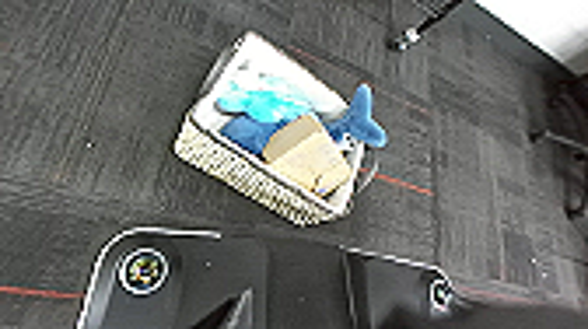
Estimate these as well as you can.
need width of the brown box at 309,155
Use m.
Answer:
0.118 m.
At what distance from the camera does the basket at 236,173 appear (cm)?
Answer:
68.1 cm.
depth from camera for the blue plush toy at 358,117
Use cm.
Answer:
73.9 cm.
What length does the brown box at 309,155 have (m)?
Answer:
0.196 m.
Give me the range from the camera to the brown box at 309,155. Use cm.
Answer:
65.7 cm.
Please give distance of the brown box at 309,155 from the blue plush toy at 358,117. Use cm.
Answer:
17.4 cm.
